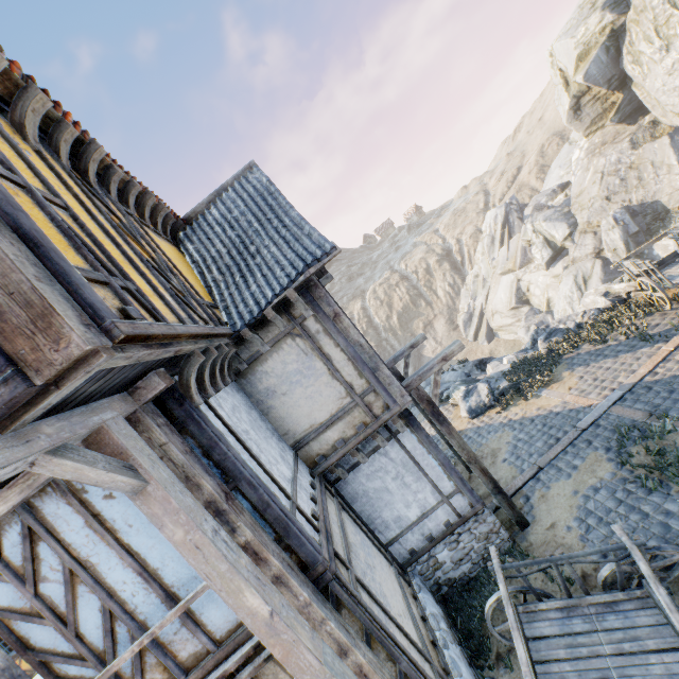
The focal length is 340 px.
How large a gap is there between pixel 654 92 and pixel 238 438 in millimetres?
34506

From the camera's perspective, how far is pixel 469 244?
5216 cm

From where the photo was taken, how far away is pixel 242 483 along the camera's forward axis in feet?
12.5

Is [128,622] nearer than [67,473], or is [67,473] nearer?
[67,473]

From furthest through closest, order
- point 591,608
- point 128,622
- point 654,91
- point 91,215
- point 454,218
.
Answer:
point 454,218 → point 654,91 → point 591,608 → point 128,622 → point 91,215

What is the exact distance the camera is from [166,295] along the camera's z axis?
3.85 m

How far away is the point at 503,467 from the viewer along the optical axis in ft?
30.3

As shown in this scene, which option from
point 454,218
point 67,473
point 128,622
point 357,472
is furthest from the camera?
point 454,218

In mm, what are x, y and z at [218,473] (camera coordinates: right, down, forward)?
(-1370, 1513, 3828)

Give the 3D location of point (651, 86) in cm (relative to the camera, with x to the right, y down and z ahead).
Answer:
(2131, -1726, 2316)

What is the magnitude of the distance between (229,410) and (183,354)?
4.33ft

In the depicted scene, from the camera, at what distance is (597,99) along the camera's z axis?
92.2 ft

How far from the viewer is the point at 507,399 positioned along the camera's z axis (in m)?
11.4

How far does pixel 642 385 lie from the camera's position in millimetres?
8375

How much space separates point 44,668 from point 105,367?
4.01 meters

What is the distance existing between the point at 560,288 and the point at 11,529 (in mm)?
35754

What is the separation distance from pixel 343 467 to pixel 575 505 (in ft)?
15.9

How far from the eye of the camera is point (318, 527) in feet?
14.9

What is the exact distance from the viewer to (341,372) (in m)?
6.27

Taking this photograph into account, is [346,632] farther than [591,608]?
No

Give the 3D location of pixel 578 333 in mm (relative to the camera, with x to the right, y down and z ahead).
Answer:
(8374, -204, 11883)

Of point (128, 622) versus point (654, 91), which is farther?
point (654, 91)

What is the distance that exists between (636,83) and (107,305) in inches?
1476
